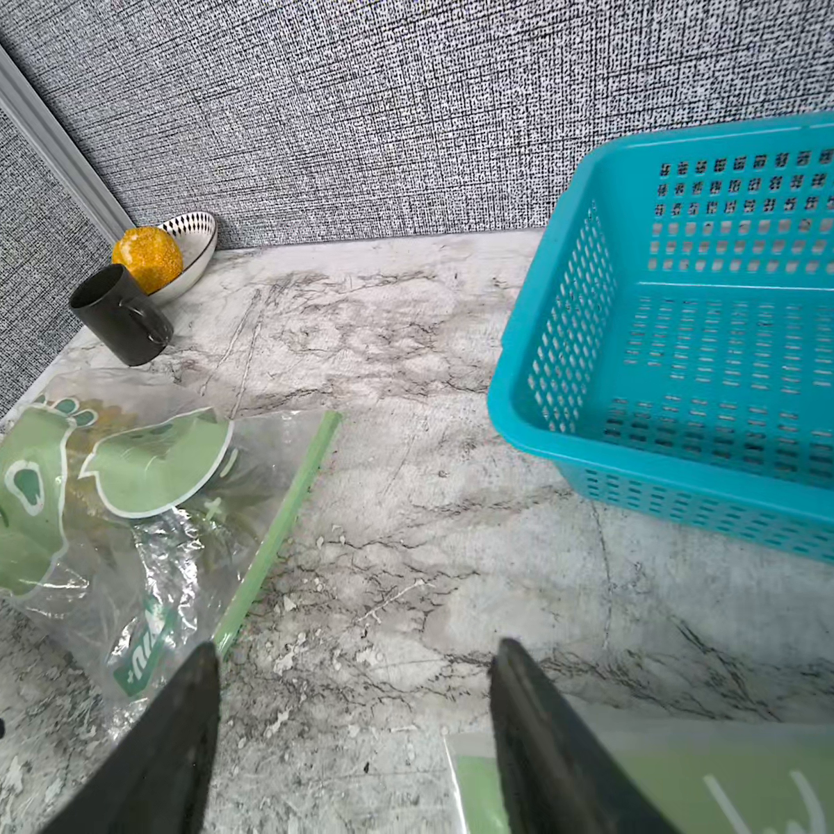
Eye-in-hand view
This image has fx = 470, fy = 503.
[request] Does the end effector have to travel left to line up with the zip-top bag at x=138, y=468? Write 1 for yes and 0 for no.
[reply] 1
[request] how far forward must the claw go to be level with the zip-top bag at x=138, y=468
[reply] 21.5 cm
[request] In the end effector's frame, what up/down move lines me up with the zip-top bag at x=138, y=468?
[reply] down 9.9 cm
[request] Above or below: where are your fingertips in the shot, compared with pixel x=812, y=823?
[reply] above
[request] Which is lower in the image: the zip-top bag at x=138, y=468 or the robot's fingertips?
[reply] the robot's fingertips
